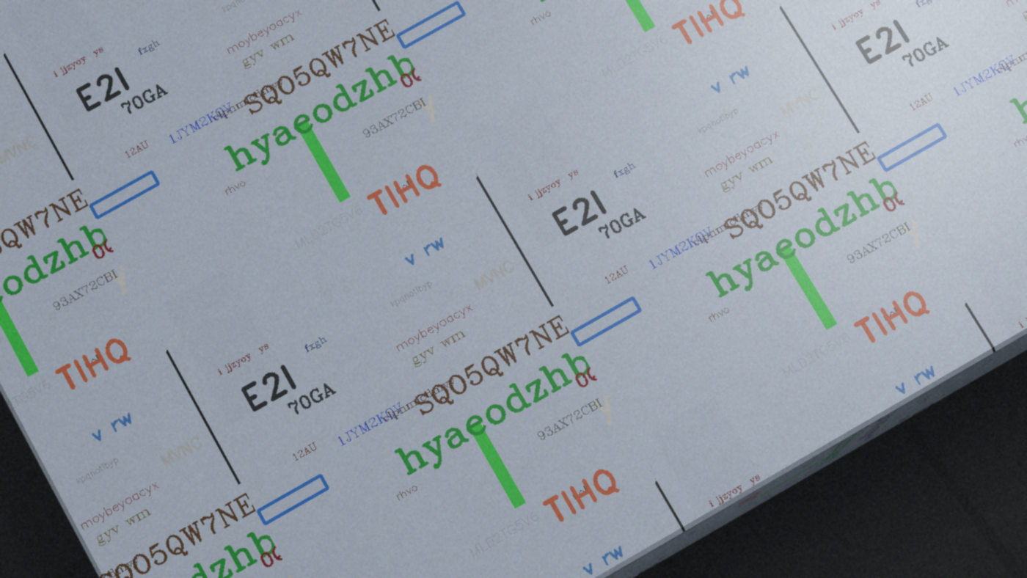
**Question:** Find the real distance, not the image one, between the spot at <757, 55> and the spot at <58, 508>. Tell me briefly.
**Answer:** The estimated distance from the spot at <58, 508> to the spot at <757, 55> is 17.0 cm.

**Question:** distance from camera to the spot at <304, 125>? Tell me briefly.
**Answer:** Along the camera's viewing axis, the spot at <304, 125> is 41.8 cm out.

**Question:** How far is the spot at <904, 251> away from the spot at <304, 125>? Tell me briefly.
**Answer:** From the spot at <904, 251> to the spot at <304, 125> it is 11.2 cm.

